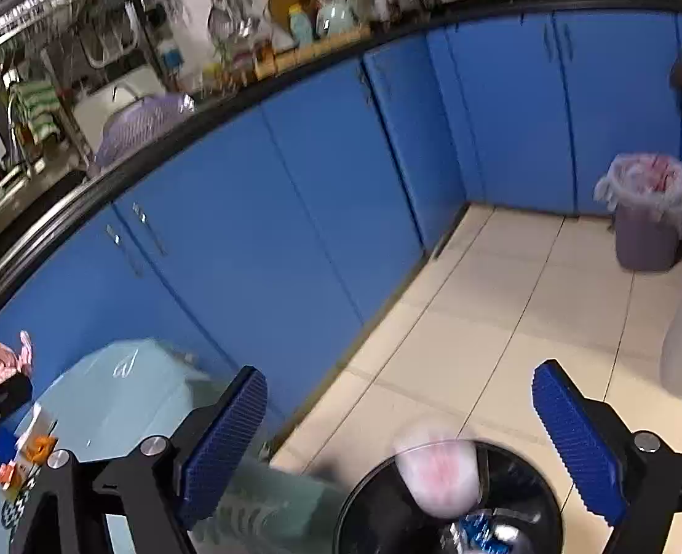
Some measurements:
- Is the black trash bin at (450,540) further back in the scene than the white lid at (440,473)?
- yes
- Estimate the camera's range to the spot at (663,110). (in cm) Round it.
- 70 cm
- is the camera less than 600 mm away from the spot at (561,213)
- no
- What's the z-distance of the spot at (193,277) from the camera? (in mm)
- 728 mm
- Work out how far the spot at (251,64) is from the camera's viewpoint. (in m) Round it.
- 1.17 m
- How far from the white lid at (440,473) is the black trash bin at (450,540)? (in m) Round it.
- 0.19 m
